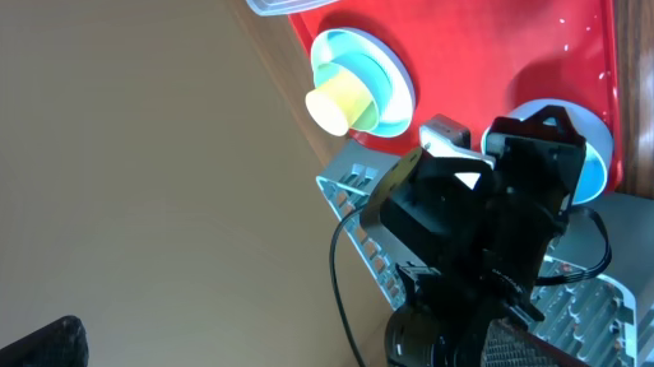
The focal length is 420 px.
How far must the arm move sideways so the gripper is aligned with the red tray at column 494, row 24 in centimeters? Return JSON. Use signs: + is right. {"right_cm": 20.2}
Measured only along the gripper's pointing direction, how far away from the fingertips is the red tray in centimeters? Return JSON. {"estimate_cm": 36.0}
Is it an upward or downward move in the gripper's image to point at the red tray? Return JSON. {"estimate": "up"}
